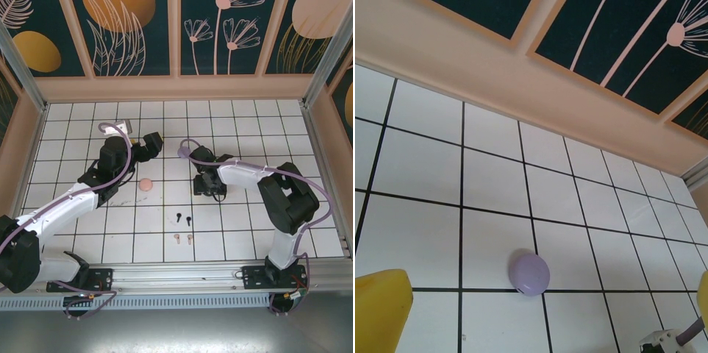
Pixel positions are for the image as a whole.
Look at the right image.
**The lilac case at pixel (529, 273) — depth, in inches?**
around 13.1 in

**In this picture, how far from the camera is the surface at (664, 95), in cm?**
around 56.2 cm

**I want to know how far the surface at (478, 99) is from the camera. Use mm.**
around 517 mm

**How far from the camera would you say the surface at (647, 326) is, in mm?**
around 397 mm

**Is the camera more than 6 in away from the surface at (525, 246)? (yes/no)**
yes

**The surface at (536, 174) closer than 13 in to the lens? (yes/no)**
no

